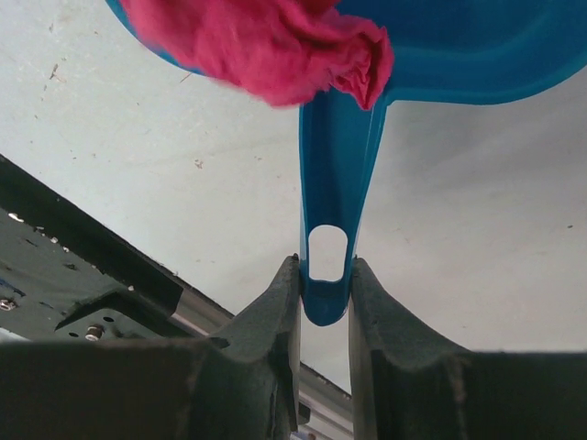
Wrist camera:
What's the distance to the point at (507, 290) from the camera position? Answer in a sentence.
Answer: Along the camera's viewing axis, the point at (507, 290) is 19.9 centimetres out.
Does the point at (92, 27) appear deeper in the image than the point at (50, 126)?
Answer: no
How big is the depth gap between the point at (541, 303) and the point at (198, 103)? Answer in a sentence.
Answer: Along the optical axis, the point at (541, 303) is offset behind the point at (198, 103) by 5.4 centimetres.
